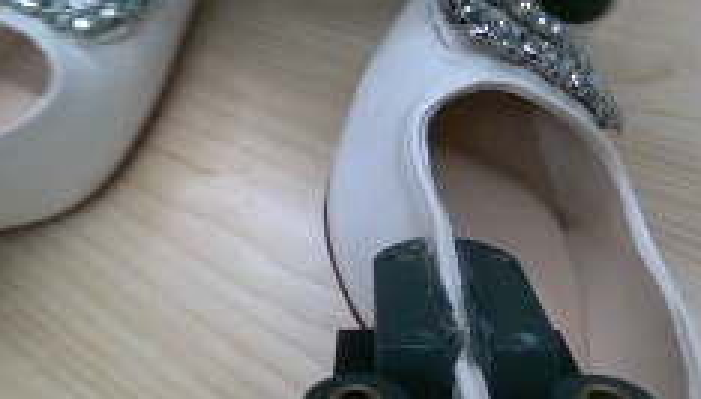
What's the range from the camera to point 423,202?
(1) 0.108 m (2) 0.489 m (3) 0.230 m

1

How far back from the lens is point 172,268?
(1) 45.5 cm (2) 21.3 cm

2

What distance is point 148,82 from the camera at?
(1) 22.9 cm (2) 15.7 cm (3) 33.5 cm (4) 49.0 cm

1

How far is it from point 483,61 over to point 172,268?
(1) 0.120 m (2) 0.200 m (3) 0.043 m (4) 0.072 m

1

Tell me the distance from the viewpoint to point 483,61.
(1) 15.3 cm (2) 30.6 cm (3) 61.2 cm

1

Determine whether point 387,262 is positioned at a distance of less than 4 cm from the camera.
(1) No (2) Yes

1

